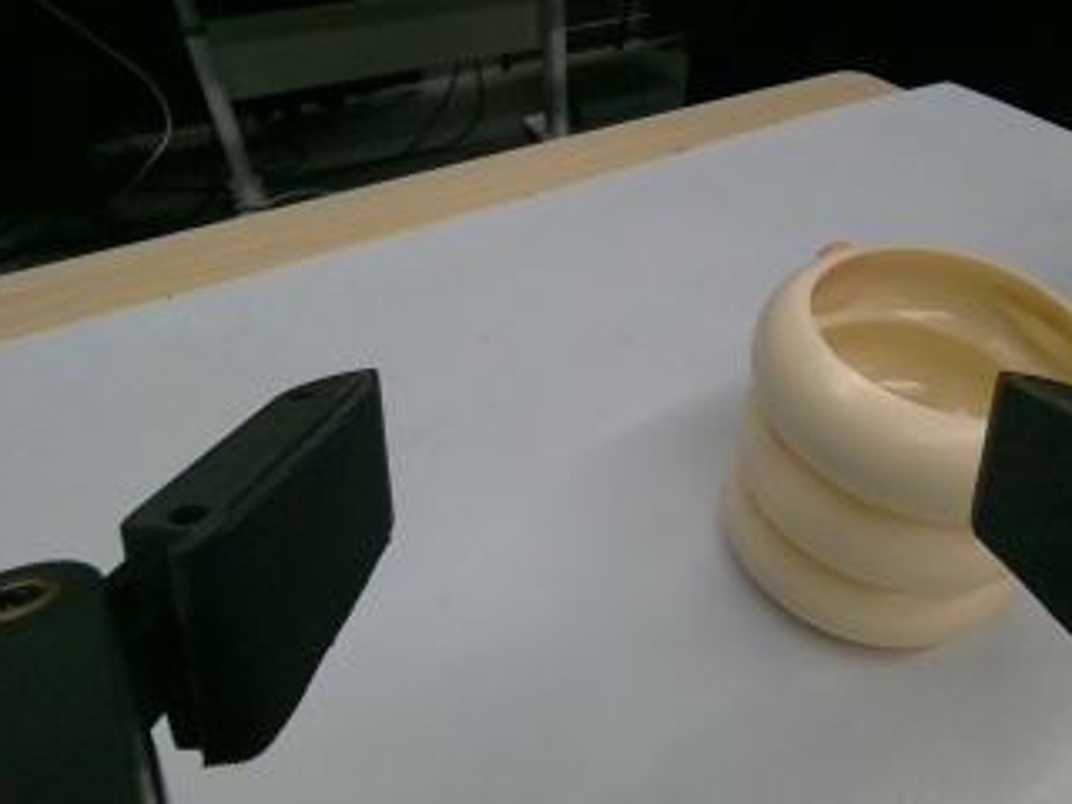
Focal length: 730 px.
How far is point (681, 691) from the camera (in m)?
0.225
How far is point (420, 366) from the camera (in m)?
0.328
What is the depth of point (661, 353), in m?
0.341
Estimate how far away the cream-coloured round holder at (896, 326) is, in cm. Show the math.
Real span ≈ 12.7 cm
Opposite edges: (795, 611), (994, 265)
Span in the image = sqrt((994 - 795)^2 + (611 - 265)^2) = 399 px
Distance from the camera = focal length * real span / span in the image = 730 * 12.7 / 399 = 23.2 cm
